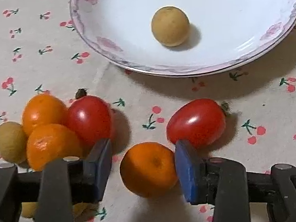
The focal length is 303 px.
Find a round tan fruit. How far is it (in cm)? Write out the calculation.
Pixel: (171, 26)
Edge pixels: (167, 6), (174, 47)
Size in the image = sqrt((174 - 167)**2 + (47 - 6)**2) = 42 px
Actual size ~ 2.9 cm
Distance = focal length * actual size / size in the image = 303 * 2.9 / 42 = 20.9 cm
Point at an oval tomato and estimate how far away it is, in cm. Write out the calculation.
Pixel: (196, 121)
Edge pixels: (167, 123), (225, 123)
Size in the image = 225 - 167 = 58 px
Actual size ~ 3.4 cm
Distance = focal length * actual size / size in the image = 303 * 3.4 / 58 = 17.8 cm
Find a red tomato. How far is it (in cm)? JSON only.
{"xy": [90, 120], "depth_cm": 18.3}
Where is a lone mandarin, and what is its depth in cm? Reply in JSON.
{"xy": [148, 169], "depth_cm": 13.2}
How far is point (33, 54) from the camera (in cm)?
25.7
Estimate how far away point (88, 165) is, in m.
0.106
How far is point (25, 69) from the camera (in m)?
0.251
